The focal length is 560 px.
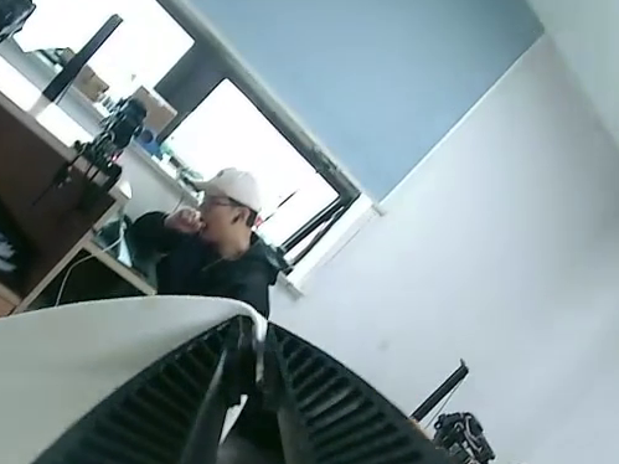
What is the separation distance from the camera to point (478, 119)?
278.4 centimetres

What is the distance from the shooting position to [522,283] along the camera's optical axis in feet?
9.919

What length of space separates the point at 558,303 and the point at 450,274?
0.642 meters

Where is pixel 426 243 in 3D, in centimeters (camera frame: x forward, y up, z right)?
(288.4, -6.1, 59.6)

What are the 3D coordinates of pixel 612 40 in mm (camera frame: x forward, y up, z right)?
(2546, 840, 1327)

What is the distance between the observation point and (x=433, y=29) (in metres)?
2.588

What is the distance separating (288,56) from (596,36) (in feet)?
4.515

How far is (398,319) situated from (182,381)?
2.893 metres

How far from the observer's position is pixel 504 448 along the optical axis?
2900 millimetres

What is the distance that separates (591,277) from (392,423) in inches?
131.34

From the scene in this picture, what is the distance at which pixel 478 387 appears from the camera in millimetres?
3019

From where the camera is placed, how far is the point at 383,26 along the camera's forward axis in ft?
8.312

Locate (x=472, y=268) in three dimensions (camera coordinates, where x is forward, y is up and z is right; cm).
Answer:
(295.6, -19.2, 84.8)

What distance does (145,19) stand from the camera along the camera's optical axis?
2397 millimetres

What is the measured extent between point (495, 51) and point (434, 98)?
356 millimetres

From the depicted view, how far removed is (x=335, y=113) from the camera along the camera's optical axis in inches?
101.47

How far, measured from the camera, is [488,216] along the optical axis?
2919 millimetres

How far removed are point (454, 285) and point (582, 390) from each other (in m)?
0.815

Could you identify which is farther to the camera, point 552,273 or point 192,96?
point 552,273

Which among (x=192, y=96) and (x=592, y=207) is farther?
(x=592, y=207)
